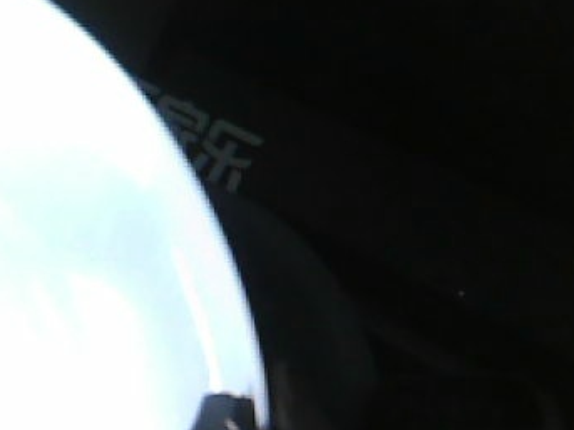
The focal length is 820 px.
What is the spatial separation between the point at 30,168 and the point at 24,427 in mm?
45

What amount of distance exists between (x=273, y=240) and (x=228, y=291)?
78 mm

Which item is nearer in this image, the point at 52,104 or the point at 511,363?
the point at 52,104

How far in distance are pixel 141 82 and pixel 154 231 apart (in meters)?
0.10

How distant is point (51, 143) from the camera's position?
0.13 meters

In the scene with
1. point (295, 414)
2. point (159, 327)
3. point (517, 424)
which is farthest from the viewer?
point (517, 424)

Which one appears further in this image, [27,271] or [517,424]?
[517,424]

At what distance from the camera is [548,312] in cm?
17.7

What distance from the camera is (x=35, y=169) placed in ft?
0.44

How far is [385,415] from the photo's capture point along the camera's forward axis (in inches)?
7.03

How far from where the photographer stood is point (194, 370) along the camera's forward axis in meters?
0.12

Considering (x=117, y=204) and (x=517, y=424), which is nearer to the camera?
(x=117, y=204)

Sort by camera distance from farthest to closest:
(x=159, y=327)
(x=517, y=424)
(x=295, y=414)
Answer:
1. (x=517, y=424)
2. (x=159, y=327)
3. (x=295, y=414)

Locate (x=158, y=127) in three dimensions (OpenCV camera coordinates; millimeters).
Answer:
(-19, -13, 121)

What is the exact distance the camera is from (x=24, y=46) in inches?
5.00

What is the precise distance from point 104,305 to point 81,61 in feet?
0.13

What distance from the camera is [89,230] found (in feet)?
0.44

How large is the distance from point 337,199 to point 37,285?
0.08 m

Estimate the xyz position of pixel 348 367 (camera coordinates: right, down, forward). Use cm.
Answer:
(1.4, 3.4, 18.3)

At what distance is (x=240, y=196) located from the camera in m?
0.20

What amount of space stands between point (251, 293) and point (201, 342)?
6.9cm

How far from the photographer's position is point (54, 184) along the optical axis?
134mm

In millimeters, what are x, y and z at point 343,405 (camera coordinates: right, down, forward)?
(12, 42, 181)
